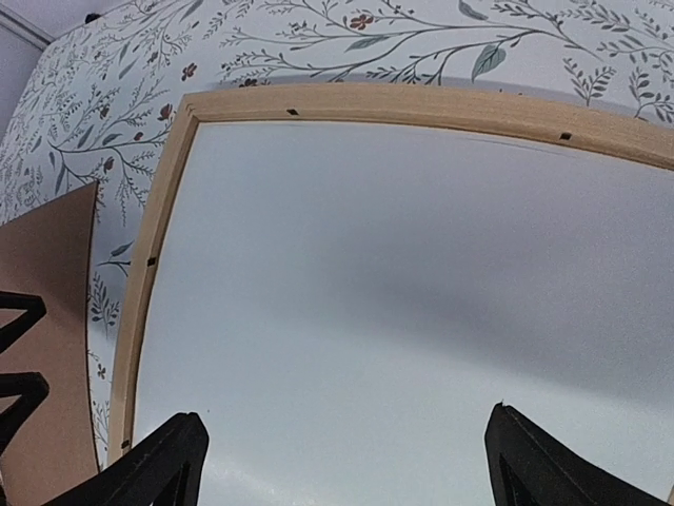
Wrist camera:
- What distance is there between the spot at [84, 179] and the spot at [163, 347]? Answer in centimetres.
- Around 20.6 cm.
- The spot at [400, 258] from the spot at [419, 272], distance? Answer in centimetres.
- It comes to 1.1 cm.
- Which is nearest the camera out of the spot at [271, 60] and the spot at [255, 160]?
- The spot at [255, 160] sits closer.
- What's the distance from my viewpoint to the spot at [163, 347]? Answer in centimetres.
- I'd estimate 18.9 cm.
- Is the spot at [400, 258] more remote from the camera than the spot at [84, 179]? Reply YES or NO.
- NO
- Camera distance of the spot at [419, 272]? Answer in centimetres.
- The depth is 15.5 cm.
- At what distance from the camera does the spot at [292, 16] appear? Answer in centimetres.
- Its depth is about 23.1 cm.
